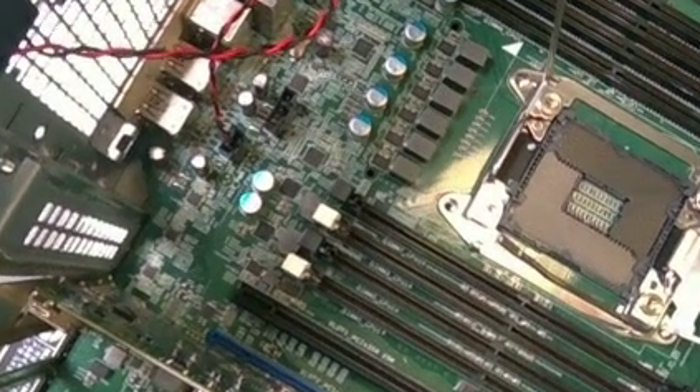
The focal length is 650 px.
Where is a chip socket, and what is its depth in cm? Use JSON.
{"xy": [593, 205], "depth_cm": 24.5}
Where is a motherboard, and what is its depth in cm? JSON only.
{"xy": [508, 291], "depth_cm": 23.9}
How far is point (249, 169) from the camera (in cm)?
24.6
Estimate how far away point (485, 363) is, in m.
0.242
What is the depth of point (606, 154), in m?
0.246
